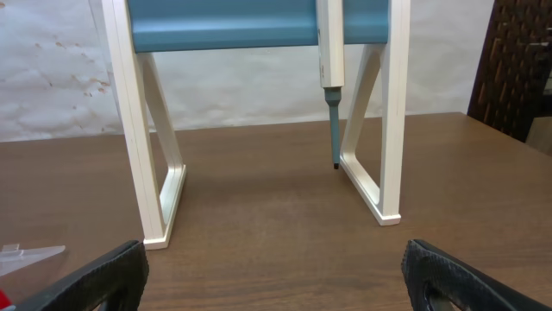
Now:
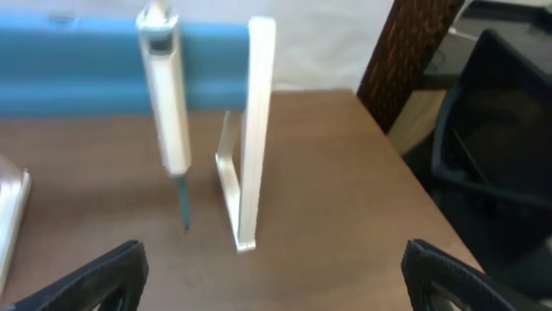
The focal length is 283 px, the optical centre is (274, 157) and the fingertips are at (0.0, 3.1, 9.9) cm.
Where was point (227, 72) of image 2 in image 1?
[372, 5]
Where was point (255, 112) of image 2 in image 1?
[398, 40]
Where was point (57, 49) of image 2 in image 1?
out of view
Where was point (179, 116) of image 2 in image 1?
[341, 32]
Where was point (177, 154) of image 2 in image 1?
[338, 69]
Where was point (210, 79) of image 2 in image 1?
[360, 13]
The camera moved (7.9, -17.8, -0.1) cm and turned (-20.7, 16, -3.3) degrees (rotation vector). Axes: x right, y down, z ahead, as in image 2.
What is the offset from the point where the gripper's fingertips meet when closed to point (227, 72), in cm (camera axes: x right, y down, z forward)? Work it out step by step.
In image 1: (372, 5)
Lens distortion: small
With the camera's turn undone = (372, 5) rotated by (20.7, -16, 3.3) degrees = (319, -142)
Parallax in y = -142 - 72 = -214 px
Pixels from centre = -142 - 157 = -299 px
Depth = (focal length * move down - pixels from centre * move ahead) / parallax = (283 * (-17.8) - (-299) * (-0.1)) / (-214) = (-5037.4 - 29.9) / (-214) = -5067.3 / (-214) = 23.7 cm
Right of the camera = (x - centre x) * depth / focal length = (227 - 274) * 23.7 / 283 = -3.9 cm
Down from the camera = (y - centre y) * depth / focal length = (72 - 157) * 23.7 / 283 = -7.1 cm
Offset = (right, down, depth) - fingertips = (-3.9, -7.1, 23.7) - (0.0, 3.1, 9.9) = (-3.9, -10.2, 13.8) cm
Would the fingertips close on that exact spot? no
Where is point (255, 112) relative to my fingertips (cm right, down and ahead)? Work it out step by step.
In image 1: (398, 40)
Lens distortion: small
With the camera's turn undone = (398, 40) rotated by (20.7, -16, 3.3) degrees = (340, -81)
Parallax in y = -81 - 112 = -193 px
Pixels from centre = -81 - 157 = -238 px
Depth = (focal length * move down - pixels from centre * move ahead) / parallax = (283 * (-17.8) - (-238) * (-0.1)) / (-193) = (-5037.4 - 23.8) / (-193) = -5061.2 / (-193) = 26.2 cm
Right of the camera = (x - centre x) * depth / focal length = (255 - 274) * 26.2 / 283 = -1.8 cm
Down from the camera = (y - centre y) * depth / focal length = (112 - 157) * 26.2 / 283 = -4.2 cm
Offset = (right, down, depth) - fingertips = (-1.8, -4.2, 26.2) - (0.0, 3.1, 9.9) = (-1.8, -7.3, 16.3) cm
Would the fingertips close on that exact spot? no
